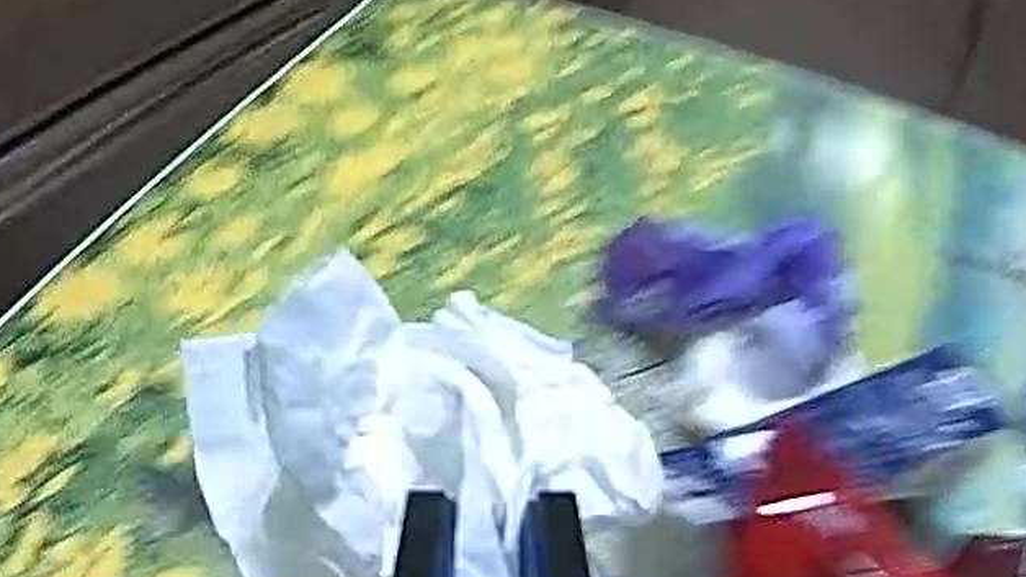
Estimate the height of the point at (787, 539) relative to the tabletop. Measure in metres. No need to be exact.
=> 0.07 m
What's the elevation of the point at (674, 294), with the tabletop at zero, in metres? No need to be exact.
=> 0.02 m
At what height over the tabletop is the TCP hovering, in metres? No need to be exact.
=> 0.13 m
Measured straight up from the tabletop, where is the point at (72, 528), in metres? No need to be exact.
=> 0.00 m
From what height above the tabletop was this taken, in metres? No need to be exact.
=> 0.24 m
